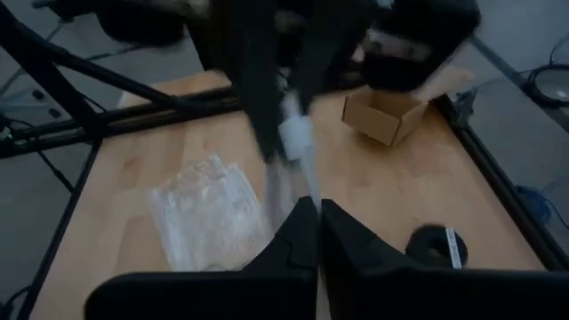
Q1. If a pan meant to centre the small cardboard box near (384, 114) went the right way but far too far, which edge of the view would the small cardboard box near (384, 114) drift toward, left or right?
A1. Left

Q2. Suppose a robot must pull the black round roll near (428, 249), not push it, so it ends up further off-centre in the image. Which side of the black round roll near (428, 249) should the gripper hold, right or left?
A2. Right

